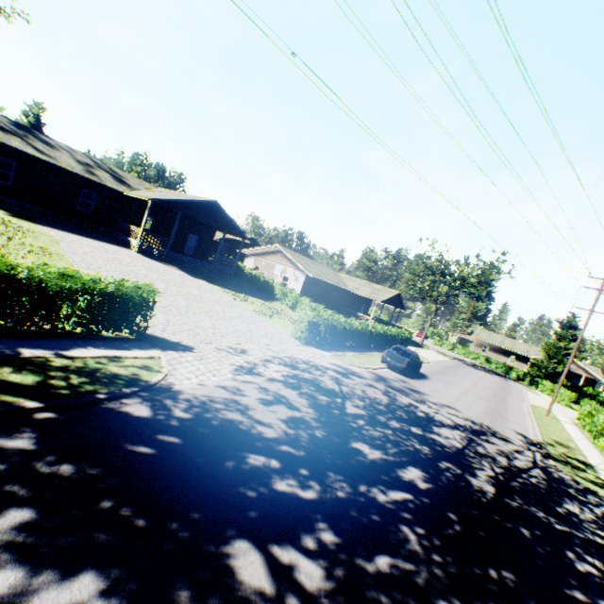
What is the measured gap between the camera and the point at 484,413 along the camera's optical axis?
17.8m

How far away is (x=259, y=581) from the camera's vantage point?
3.91m

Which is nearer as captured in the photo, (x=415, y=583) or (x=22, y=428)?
(x=415, y=583)

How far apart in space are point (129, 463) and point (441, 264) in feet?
147

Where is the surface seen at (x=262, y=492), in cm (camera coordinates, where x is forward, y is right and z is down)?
(546, -71, 344)

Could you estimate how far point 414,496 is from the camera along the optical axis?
6980 millimetres

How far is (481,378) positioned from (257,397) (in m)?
33.7

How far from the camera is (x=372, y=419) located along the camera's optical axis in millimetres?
10742

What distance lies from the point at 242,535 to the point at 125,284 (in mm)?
8394

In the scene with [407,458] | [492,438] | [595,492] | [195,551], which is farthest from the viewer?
[492,438]

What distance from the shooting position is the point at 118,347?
9.02 metres

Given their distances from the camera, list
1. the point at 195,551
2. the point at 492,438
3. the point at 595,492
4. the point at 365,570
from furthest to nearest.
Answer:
the point at 492,438 → the point at 595,492 → the point at 365,570 → the point at 195,551

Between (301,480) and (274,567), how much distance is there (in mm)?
2001

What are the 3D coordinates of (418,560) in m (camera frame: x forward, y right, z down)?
(5.18, 2.00, 4.43)

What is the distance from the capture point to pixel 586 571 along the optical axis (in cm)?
648

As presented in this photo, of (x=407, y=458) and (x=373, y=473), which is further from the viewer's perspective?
(x=407, y=458)

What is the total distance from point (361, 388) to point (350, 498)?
8065 millimetres

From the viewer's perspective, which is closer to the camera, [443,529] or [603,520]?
[443,529]

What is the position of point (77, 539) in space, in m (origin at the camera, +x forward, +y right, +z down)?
(3.66, -2.72, 2.88)

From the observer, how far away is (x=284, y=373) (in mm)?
12219

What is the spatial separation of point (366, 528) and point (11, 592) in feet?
16.1

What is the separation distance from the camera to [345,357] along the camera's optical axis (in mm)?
19250

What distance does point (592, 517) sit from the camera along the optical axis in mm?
9109
